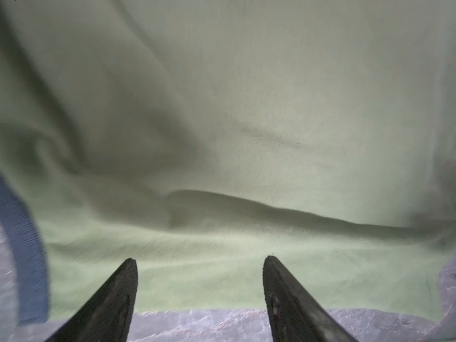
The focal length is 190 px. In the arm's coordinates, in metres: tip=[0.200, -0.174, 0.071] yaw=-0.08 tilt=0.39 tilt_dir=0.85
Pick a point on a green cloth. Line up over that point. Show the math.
Green cloth: pixel (198, 137)
Where the gripper would land: (179, 219)
Gap right in the picture: about 0.014 m
Gap up in the picture: about 0.062 m
Picture right, in the arm's axes = (cos(yaw), sin(yaw)) = (cos(-0.08), sin(-0.08)) = (0.997, -0.080)
Picture up, in the arm's axes = (-sin(yaw), cos(yaw)) = (0.080, 0.997)
Move = gap right * picture right + gap up * picture up = 0.014 * (0.997, -0.080) + 0.062 * (0.080, 0.997) = (0.019, 0.061) m
Target = tip + move = (0.200, -0.174) + (0.019, 0.061) = (0.219, -0.113) m
Distance to move = sqrt(0.019^2 + 0.061^2) = 0.064 m
Already lined up (within 0.02 m)? 0.064 >= 0.02, so no
